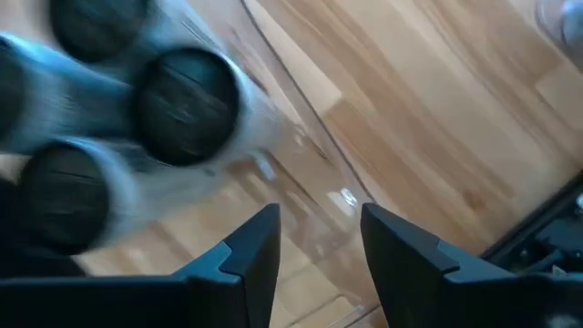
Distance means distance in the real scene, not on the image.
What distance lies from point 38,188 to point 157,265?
0.19m

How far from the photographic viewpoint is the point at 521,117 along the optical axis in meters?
0.27

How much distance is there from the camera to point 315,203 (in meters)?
0.29

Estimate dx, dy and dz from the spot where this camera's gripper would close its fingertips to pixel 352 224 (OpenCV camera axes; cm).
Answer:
(4.3, 4.0, 17.9)

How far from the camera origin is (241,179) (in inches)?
11.48

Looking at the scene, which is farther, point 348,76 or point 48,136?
point 348,76

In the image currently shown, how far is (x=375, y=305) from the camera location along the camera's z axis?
29.2 centimetres

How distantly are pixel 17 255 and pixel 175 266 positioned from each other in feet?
0.55

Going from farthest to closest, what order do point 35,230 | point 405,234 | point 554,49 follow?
point 554,49 > point 35,230 > point 405,234

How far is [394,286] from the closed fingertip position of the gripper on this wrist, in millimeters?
37

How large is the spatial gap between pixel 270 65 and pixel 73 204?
200mm

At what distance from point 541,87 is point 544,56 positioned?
2.8cm

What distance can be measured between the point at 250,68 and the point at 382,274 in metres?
0.24

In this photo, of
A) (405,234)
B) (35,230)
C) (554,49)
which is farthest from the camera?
(554,49)

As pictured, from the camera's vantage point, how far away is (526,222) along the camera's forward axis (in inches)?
10.84

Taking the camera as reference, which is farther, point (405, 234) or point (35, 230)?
point (35, 230)

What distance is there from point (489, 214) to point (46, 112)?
0.34m

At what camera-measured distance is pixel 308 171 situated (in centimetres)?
28.7

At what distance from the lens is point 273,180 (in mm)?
290

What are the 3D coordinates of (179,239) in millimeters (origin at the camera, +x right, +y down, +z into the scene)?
(-120, 76, 300)

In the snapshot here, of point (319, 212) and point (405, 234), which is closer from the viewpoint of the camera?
point (405, 234)

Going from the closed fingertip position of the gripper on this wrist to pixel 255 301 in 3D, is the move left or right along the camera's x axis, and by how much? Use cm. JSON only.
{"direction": "left", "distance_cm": 2.0}

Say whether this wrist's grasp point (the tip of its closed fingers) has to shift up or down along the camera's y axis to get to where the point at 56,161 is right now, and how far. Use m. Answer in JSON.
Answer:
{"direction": "up", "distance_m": 0.020}

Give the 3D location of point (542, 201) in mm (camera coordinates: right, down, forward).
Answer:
(231, 35, 275)

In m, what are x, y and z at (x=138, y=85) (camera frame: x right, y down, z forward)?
(-0.086, -0.043, 0.158)

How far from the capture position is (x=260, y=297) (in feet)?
0.24

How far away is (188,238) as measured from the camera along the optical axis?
0.983ft
